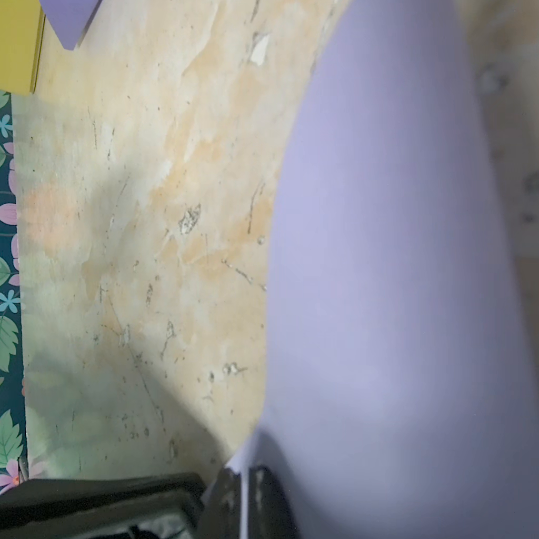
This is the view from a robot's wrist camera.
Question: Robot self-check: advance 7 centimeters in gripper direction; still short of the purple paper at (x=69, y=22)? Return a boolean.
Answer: true

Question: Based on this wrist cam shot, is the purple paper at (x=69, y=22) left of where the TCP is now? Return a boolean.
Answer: true

